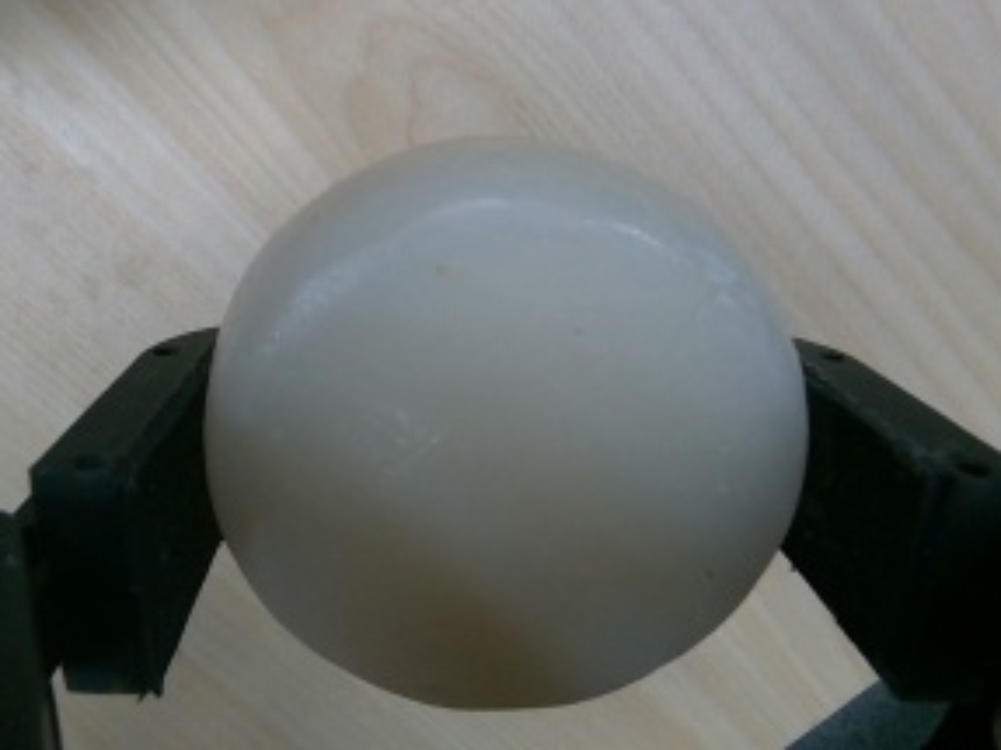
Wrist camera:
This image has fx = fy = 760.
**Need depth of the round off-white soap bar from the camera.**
0.074 m

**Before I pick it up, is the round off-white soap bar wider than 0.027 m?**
yep

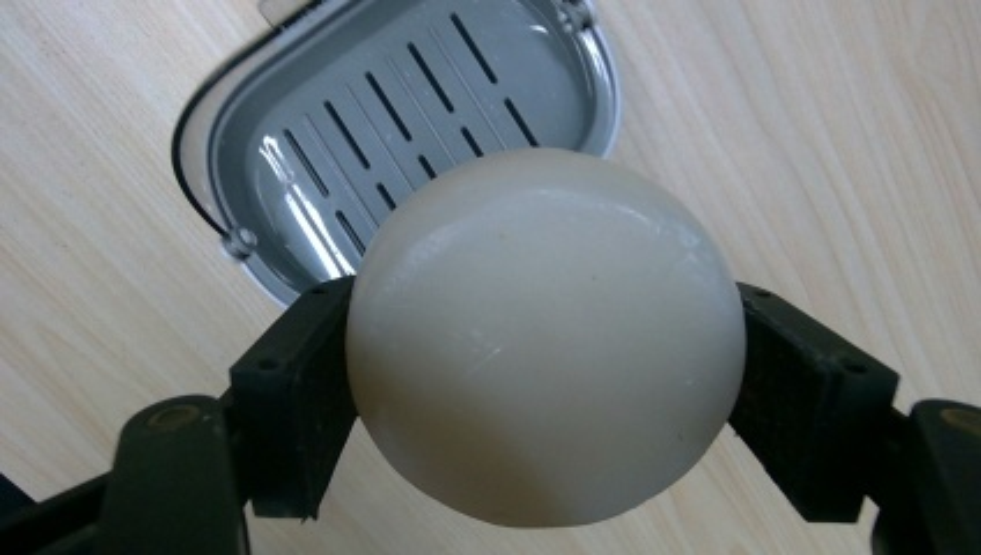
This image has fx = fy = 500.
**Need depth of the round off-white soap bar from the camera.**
0.075 m

